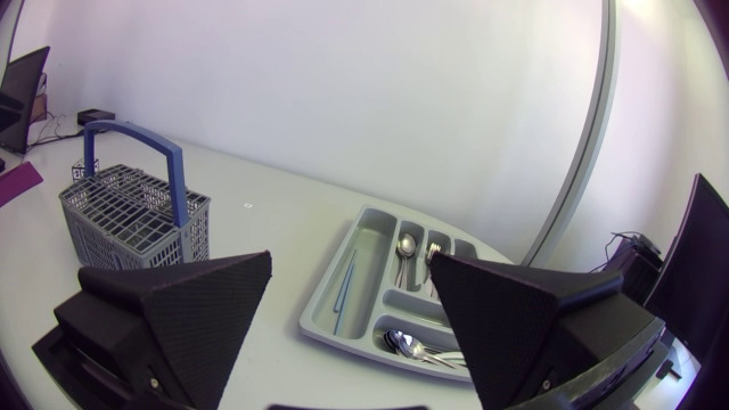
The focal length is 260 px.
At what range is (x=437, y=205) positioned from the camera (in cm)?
81.6

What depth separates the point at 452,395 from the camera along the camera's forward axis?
9.64 inches

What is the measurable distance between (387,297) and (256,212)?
33.4 cm

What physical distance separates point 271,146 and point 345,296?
0.568 meters

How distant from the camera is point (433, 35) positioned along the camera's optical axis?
62.6 centimetres

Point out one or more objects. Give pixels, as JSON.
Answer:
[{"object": "tray", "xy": [325, 325]}]

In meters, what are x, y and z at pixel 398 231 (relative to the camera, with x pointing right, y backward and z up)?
(0.089, -0.514, -0.080)

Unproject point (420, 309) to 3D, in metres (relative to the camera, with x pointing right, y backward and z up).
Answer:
(0.103, -0.362, -0.181)

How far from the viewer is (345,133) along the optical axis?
757 mm

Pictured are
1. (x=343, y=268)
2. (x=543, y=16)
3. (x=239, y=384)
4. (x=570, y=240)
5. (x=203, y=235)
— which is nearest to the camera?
(x=239, y=384)

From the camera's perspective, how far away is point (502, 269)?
6.3cm

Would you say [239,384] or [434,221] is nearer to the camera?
[239,384]

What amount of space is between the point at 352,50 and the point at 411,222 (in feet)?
1.645

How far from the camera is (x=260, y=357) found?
0.248 meters

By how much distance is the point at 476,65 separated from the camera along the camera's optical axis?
25.36 inches

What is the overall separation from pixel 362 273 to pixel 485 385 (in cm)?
40.6

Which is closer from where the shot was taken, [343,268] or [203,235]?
[203,235]

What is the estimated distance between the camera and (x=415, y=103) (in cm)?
70.7
